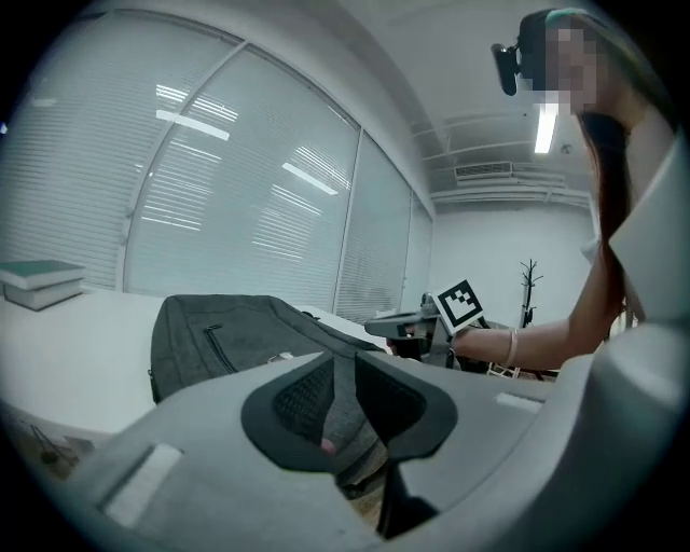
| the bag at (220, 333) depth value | 24.8 cm |
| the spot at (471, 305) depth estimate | 19.0 cm |
